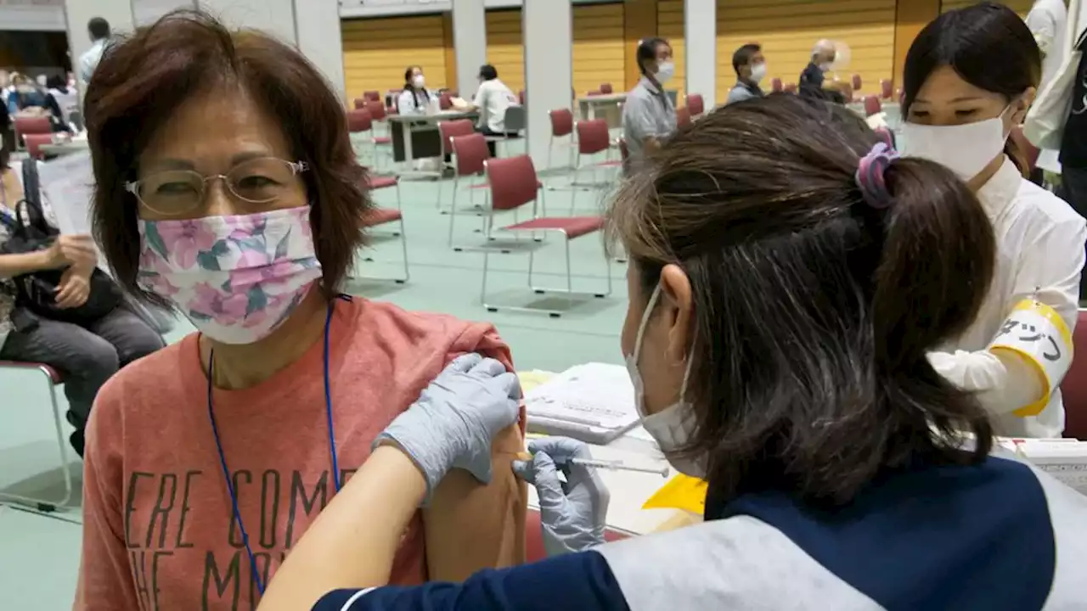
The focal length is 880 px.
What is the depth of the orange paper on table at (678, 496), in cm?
155.8
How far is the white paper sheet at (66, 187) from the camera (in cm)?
224.4
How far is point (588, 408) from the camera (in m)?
1.902
